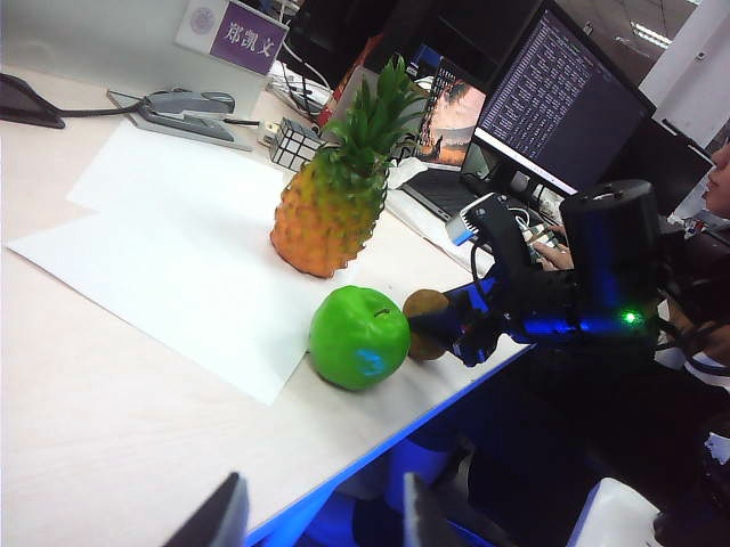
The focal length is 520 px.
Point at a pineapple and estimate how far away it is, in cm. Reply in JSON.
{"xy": [333, 199], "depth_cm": 49.7}
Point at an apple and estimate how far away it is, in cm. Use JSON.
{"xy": [358, 331], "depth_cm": 38.2}
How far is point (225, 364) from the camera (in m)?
0.368
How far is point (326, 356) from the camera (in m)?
0.392
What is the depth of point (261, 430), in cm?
33.4
